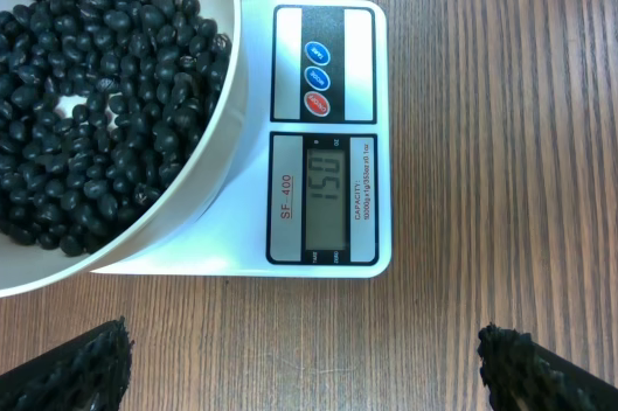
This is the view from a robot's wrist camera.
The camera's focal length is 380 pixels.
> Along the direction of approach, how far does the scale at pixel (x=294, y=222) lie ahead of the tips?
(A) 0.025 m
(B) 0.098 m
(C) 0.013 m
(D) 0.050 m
B
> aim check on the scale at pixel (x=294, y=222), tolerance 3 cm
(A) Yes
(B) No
A
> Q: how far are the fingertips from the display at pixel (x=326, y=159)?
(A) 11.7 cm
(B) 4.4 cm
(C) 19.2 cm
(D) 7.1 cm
A
